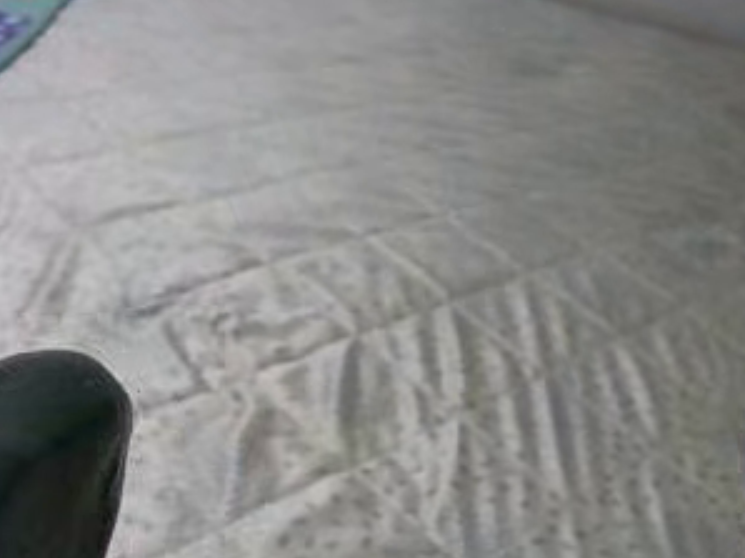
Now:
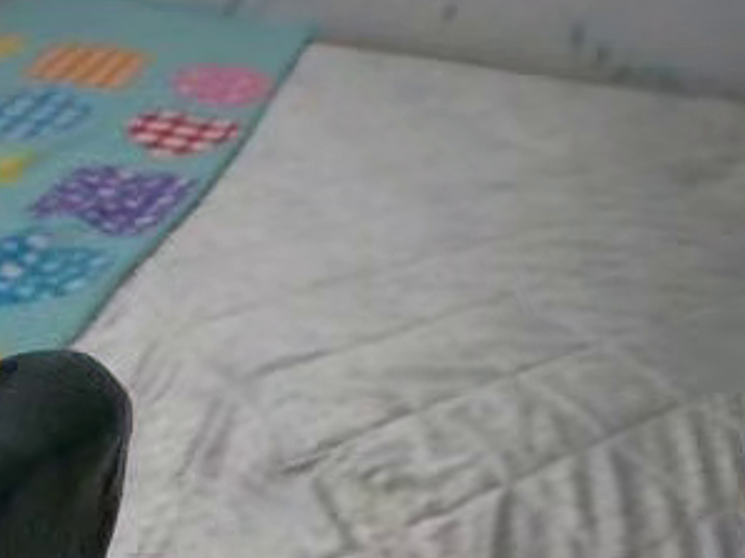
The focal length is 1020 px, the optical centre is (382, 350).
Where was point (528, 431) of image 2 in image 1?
[376, 289]
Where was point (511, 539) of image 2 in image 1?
[358, 386]
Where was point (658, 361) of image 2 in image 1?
[497, 235]
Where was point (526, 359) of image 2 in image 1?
[372, 223]
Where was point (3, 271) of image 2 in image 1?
out of view
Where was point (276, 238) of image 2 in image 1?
[116, 87]
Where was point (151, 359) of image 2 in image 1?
out of view
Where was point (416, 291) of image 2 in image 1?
[263, 151]
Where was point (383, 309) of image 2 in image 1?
[230, 165]
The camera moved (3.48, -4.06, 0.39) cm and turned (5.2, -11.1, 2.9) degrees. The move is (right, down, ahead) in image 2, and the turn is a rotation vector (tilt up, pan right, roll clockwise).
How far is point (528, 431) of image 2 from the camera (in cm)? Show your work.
In image 1: (376, 289)
Lens distortion: small
With the camera's turn undone = (376, 289) rotated by (-5.2, 11.1, -2.9) degrees = (575, 377)
Parallax in y = 377 - 431 = -54 px
Pixels from centre = 377 - 350 = 27 px
Depth = (focal length · move down - pixels from centre · move ahead) / parallax = (1020 · (-4.06) - 27 · 0.39) / (-54) = (-4141.2 - 10.53) / (-54) = -4151.73 / (-54) = 76.9 cm
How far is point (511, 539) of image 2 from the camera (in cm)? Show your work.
In image 1: (358, 386)
Lens distortion: small
With the camera's turn undone = (358, 386) rotated by (-5.2, 11.1, -2.9) degrees = (562, 477)
Parallax in y = 477 - 539 = -62 px
Pixels from centre = 477 - 350 = 127 px
Depth = (focal length · move down - pixels from centre · move ahead) / parallax = (1020 · (-4.06) - 127 · 0.39) / (-62) = (-4141.2 - 49.53) / (-62) = -4190.73 / (-62) = 67.6 cm
